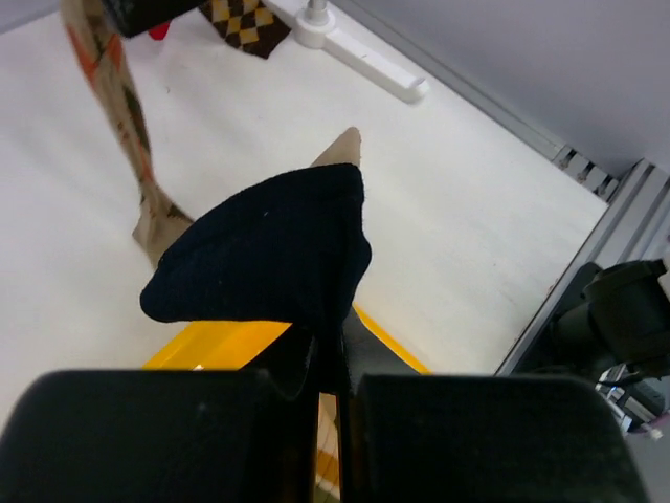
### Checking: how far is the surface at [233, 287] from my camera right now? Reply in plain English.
That's 10.5 centimeters.

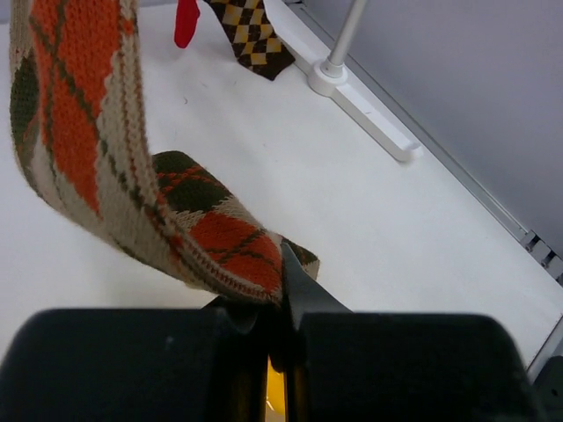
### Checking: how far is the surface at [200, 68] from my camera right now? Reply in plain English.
That's 48.9 centimeters.

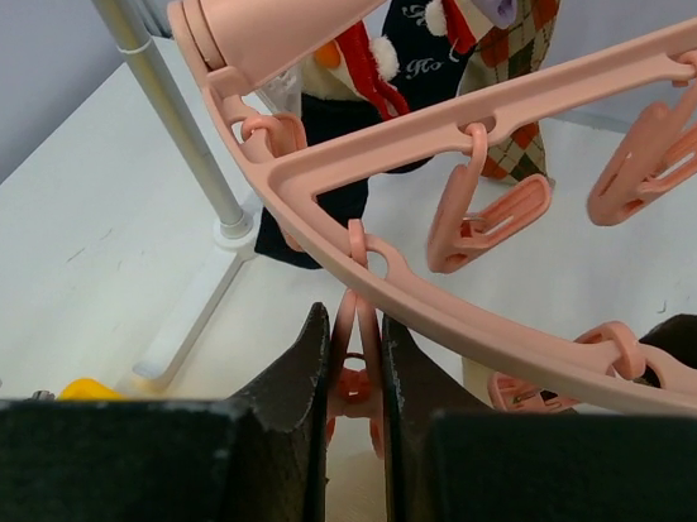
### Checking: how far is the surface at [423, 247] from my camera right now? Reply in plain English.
That's 50.5 centimeters.

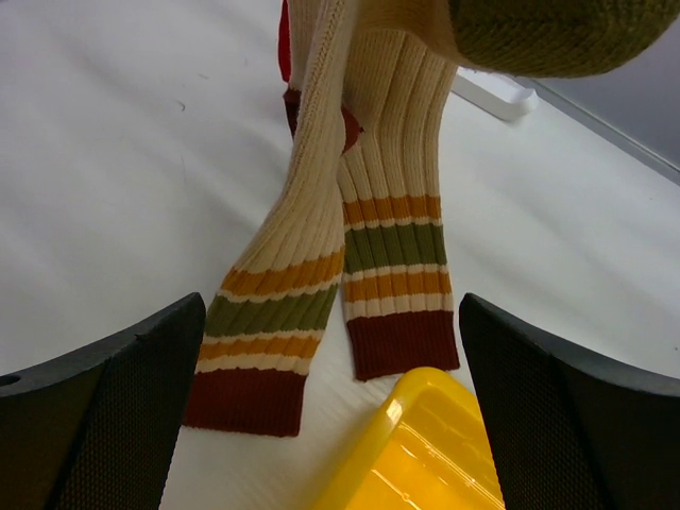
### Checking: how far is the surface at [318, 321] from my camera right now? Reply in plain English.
That's 23.0 centimeters.

